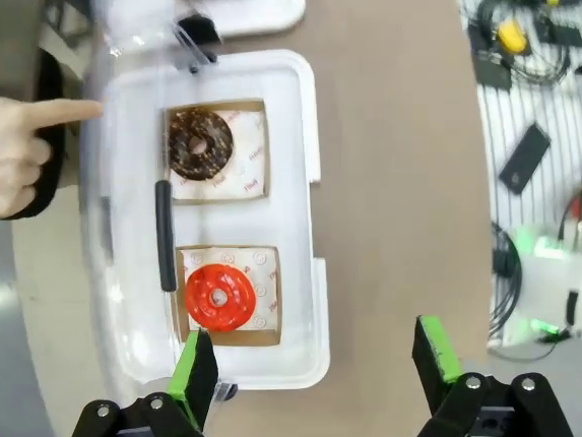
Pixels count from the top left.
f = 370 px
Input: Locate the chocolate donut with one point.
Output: x=199, y=142
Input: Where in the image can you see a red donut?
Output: x=219, y=294
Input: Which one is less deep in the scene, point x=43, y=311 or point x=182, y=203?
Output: point x=182, y=203
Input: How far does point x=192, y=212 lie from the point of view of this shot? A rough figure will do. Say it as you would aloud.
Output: four hundred eighty-four millimetres
